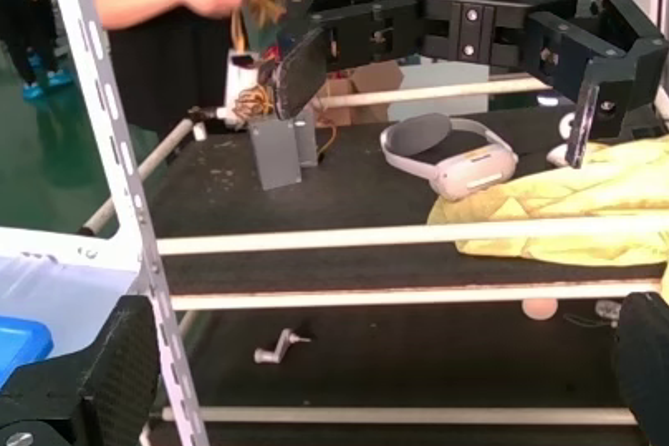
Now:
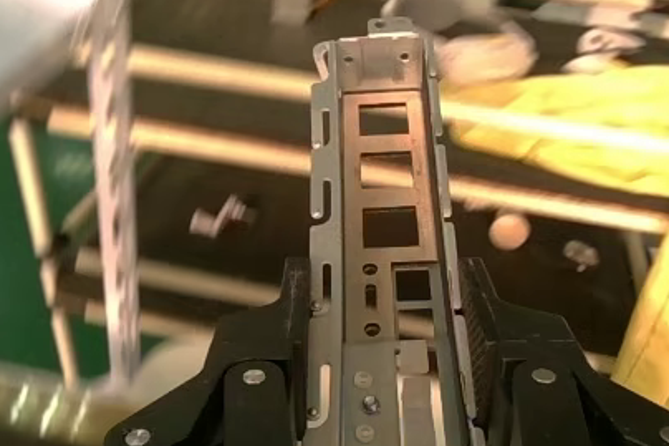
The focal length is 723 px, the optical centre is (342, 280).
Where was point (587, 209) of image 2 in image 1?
[586, 288]
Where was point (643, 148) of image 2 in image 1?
[621, 224]
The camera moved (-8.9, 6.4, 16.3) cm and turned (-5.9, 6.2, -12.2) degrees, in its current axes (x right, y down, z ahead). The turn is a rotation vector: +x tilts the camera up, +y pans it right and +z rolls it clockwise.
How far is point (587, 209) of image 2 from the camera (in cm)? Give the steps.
Match in image 1: (586, 288)
Lens distortion: small
Corrected for the turn = (586, 288) rotated by (5.9, -6.2, 12.2) degrees = (503, 257)
Shift in x = 503 − 587 = -84 px
Pixels from centre = 503 − 342 = 161 px
Depth = (focal length × move right − pixels from centre × move ahead) / shift = (723 × (-8.9) − 161 × 16.3) / (-84) = (-6434.7 − 2624.3) / (-84) = -9059 / (-84) = 107.8 cm
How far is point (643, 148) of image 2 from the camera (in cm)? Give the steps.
Match in image 1: (621, 224)
Lens distortion: small
Corrected for the turn = (621, 224) rotated by (5.9, -6.2, 12.2) degrees = (550, 203)
Shift in x = 550 − 643 = -93 px
Pixels from centre = 550 − 342 = 208 px
Depth = (focal length × move right − pixels from centre × move ahead) / shift = (723 × (-8.9) − 208 × 16.3) / (-93) = (-6434.7 − 3390.4) / (-93) = -9825.1 / (-93) = 105.6 cm
